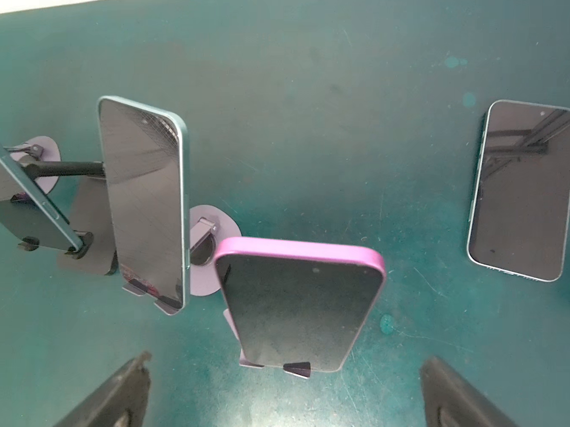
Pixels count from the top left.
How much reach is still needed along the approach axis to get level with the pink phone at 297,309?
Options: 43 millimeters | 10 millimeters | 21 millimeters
43 millimeters
